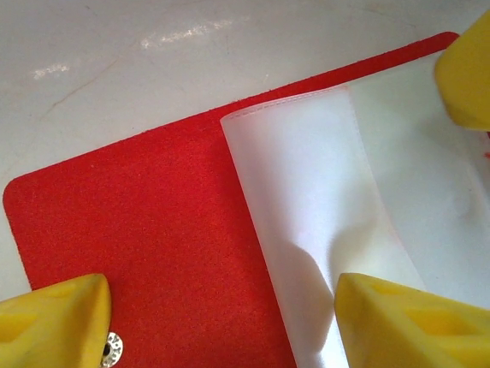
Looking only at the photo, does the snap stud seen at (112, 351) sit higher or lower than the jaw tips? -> lower
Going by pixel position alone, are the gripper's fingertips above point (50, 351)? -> yes
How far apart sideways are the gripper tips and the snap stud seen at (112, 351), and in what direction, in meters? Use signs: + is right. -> -0.031
